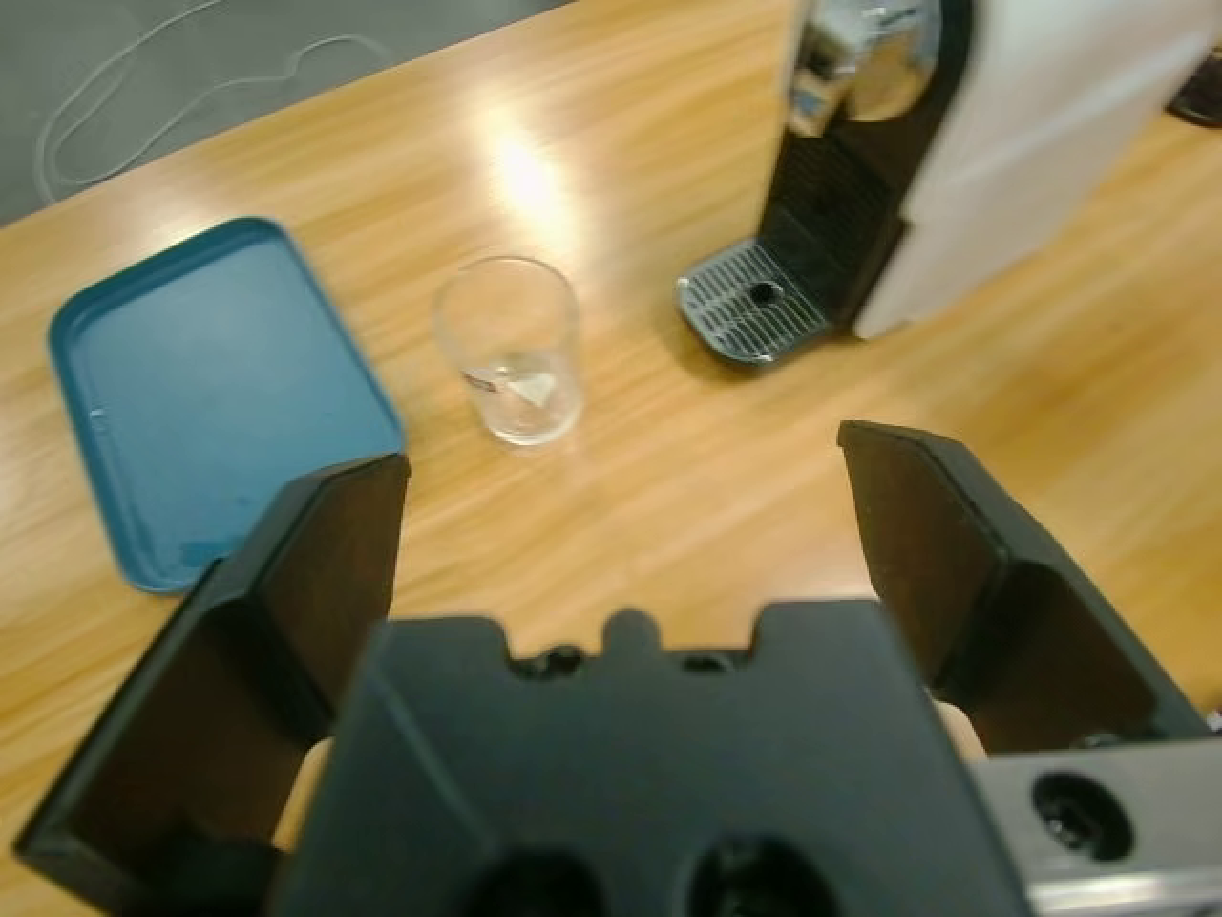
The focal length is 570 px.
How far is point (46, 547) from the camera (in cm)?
32.0
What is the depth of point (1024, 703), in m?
0.08
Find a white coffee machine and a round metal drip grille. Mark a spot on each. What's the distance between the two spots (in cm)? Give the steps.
White coffee machine: at (957, 125), depth ≈ 22.5 cm
Round metal drip grille: at (739, 300), depth ≈ 35.6 cm
Offset across the image ≈ 6.6 cm
Depth offset = 35.6 − 22.5 = 13.1 cm
Straight-line distance = √(offset across the image² + depth offset²) = √(6.6² + 13.1²) = 14.7 cm
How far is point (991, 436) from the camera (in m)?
0.35
